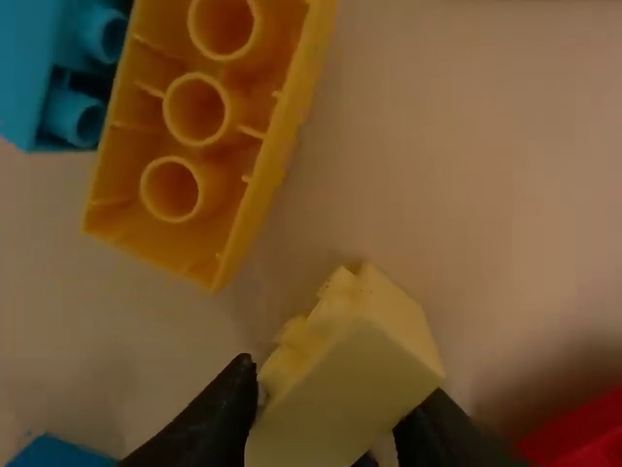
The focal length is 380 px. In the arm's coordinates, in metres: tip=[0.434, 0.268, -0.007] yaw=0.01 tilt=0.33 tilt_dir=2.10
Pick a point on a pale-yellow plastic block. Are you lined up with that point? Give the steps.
Pale-yellow plastic block: pixel (355, 365)
Spot straight below the gripper: (321, 375)
Gap right in the image ≈ 0.009 m
Gap up in the image ≈ 0.016 m
Image right, in the arm's axes = (cos(yaw), sin(yaw)) = (cos(0.01), sin(0.01)) = (1.000, 0.010)
Image up, in the arm's axes = (-sin(yaw), cos(yaw)) = (-0.010, 1.000)
Move = gap right · image right + gap up · image up = 0.009 · (1.000, 0.010) + 0.016 · (-0.010, 1.000) = (0.009, 0.016) m
Goal = tip + move = (0.434, 0.268) + (0.009, 0.016) = (0.443, 0.284) m
Distance to move = √(0.009² + 0.016²) = 0.018 m
Lined up (within 0.02 m)? 0.018 < 0.02, so yes
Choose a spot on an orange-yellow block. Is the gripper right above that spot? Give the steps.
Orange-yellow block: pixel (147, 199)
Spot straight below the gripper: (321, 375)
Gap right in the image ≈ -0.034 m
Gap up in the image ≈ 0.044 m
Image right, in the arm's axes = (cos(yaw), sin(yaw)) = (cos(0.01), sin(0.01)) = (1.000, 0.010)
Image up, in the arm's axes = (-sin(yaw), cos(yaw)) = (-0.010, 1.000)
Move = gap right · image right + gap up · image up = -0.034 · (1.000, 0.010) + 0.044 · (-0.010, 1.000) = (-0.034, 0.044) m
Goal = tip + move = (0.434, 0.268) + (-0.034, 0.044) = (0.400, 0.312) m
Distance to move = √((-0.034)² + 0.044²) = 0.056 m
Lined up (within 0.02 m)? 0.056 ≥ 0.02, so no
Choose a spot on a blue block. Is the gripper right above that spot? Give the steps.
Blue block: pixel (73, 97)
Spot straight below the gripper: (321, 375)
Gap right in the image ≈ -0.043 m
Gap up in the image ≈ 0.063 m
Image right, in the arm's axes = (cos(yaw), sin(yaw)) = (cos(0.01), sin(0.01)) = (1.000, 0.010)
Image up, in the arm's axes = (-sin(yaw), cos(yaw)) = (-0.010, 1.000)
Move = gap right · image right + gap up · image up = -0.043 · (1.000, 0.010) + 0.063 · (-0.010, 1.000) = (-0.044, 0.063) m
Goal = tip + move = (0.434, 0.268) + (-0.044, 0.063) = (0.390, 0.331) m
Distance to move = √((-0.044)² + 0.063²) = 0.077 m
Lined up (within 0.02 m)? 0.077 ≥ 0.02, so no
